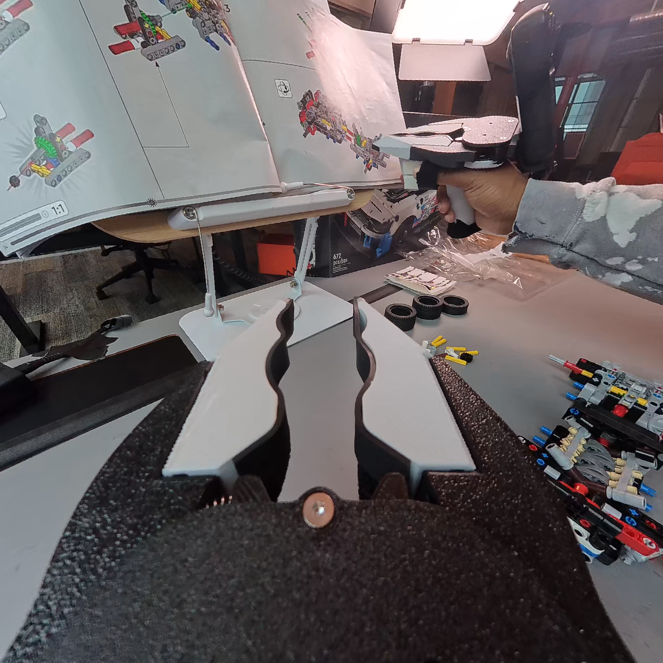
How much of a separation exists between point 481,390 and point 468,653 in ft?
0.95

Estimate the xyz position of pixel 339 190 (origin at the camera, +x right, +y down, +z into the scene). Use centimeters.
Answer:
(0.9, -16.9, 33.4)

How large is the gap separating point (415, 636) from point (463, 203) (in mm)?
393

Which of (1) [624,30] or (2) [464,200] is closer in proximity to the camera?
(2) [464,200]

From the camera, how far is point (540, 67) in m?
0.23

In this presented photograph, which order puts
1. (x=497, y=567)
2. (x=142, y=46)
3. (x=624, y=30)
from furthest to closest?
(x=624, y=30) > (x=142, y=46) > (x=497, y=567)

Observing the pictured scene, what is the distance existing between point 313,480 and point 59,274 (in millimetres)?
3157

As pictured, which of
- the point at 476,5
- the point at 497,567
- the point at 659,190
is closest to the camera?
the point at 497,567

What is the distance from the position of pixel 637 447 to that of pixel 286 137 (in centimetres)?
39.4

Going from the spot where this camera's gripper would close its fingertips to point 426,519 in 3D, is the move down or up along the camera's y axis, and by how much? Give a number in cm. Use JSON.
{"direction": "down", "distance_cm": 4.9}

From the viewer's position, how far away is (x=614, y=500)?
17.7cm

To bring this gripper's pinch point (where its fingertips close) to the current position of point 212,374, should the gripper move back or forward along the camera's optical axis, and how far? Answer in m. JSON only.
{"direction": "back", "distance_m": 0.065}

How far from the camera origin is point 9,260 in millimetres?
2538

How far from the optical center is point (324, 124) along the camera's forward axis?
31.9 cm

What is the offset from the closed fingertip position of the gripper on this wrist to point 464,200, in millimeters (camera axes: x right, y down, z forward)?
(161, -144, 185)

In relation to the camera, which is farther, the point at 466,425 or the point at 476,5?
the point at 476,5

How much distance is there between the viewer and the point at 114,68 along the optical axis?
201mm

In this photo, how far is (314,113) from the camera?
1.019 feet

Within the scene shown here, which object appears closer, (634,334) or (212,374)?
(212,374)

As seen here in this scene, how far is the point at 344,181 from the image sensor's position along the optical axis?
34.1cm

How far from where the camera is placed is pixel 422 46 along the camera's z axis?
0.52m

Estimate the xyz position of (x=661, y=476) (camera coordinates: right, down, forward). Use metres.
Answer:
(0.256, 0.112, 0.216)

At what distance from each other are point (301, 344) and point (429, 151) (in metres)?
0.26

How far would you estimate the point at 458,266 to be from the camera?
54.7cm

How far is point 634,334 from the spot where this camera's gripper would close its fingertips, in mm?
470

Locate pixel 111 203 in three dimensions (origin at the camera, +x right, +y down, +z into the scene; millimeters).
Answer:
(-161, -93, 203)

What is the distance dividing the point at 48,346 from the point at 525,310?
2.13 meters
